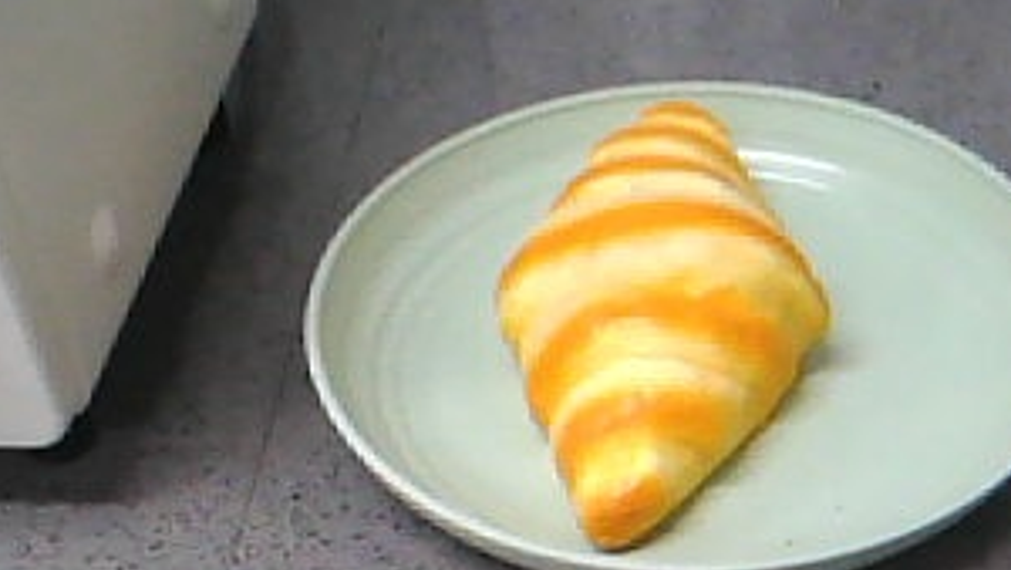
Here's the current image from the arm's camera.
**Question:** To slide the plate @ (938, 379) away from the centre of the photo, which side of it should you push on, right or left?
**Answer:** Left.

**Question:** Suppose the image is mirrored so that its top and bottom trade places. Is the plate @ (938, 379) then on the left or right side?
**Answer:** Right.

